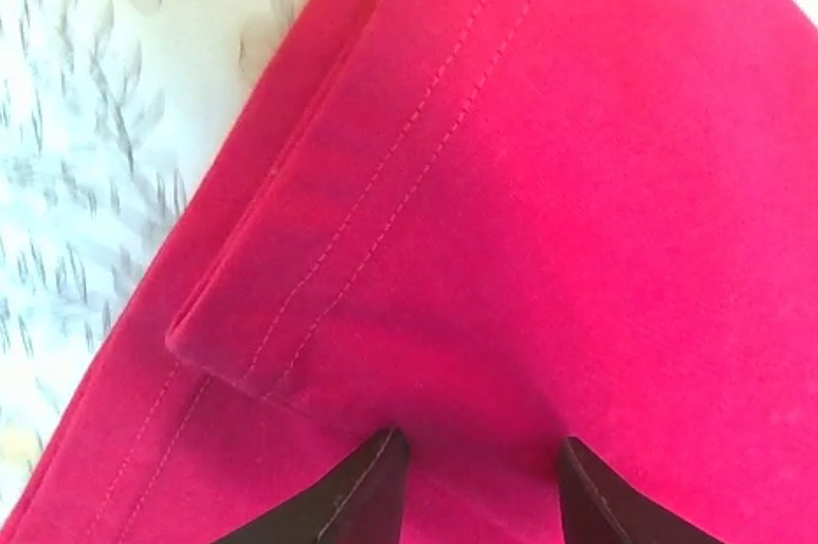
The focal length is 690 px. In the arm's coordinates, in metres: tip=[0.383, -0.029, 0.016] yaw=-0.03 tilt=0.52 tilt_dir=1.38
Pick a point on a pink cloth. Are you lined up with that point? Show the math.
Pink cloth: at (636, 204)
Where the gripper would land: (474, 451)
Gap right in the image ≈ 0.030 m
Gap up in the image ≈ 0.053 m
Image right, in the arm's axes = (cos(yaw), sin(yaw)) = (cos(-0.03), sin(-0.03)) = (1.000, -0.030)
Image up, in the arm's axes = (-sin(yaw), cos(yaw)) = (0.030, 1.000)
Move = gap right · image right + gap up · image up = 0.030 · (1.000, -0.030) + 0.053 · (0.030, 1.000) = (0.032, 0.052) m
Target = tip + move = (0.383, -0.029) + (0.032, 0.052) = (0.415, 0.023) m
Length of the move = √(0.032² + 0.052²) = 0.061 m
Lined up (within 0.02 m)? 0.061 ≥ 0.02, so no
